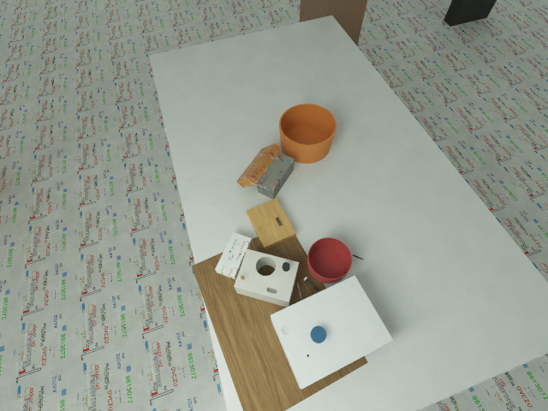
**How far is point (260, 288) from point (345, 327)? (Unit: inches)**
7.7 in.

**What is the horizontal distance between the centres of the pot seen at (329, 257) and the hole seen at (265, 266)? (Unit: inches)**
5.9 in.

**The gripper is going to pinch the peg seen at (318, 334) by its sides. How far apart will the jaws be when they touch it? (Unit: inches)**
1.2 in.

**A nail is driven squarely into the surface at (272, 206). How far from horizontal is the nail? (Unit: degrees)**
90°.

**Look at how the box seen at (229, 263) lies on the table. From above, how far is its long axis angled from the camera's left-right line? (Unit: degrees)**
69°.

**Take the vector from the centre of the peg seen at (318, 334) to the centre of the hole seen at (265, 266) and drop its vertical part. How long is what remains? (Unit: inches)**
7.3 in.

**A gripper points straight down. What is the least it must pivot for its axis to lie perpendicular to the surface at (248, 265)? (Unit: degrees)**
0°.

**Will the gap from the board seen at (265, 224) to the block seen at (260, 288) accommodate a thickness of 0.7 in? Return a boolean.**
True

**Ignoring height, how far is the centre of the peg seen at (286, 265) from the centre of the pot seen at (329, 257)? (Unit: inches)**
4.2 in.

